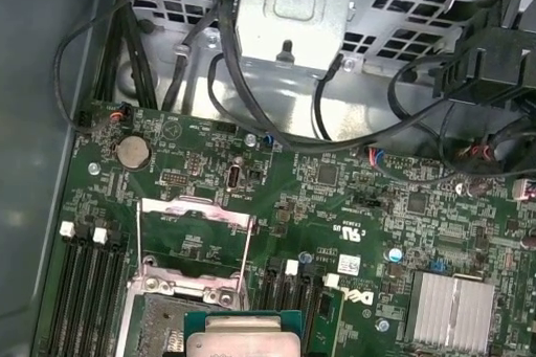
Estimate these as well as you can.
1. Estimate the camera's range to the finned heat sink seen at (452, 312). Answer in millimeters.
245 millimeters.
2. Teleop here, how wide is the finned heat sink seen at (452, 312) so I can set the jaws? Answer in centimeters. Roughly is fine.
It's about 5 centimeters across.
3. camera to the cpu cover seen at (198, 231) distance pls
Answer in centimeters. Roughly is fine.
It's about 26 centimeters away.
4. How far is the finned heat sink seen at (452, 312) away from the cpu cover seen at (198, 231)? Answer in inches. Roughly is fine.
Approximately 6 inches.
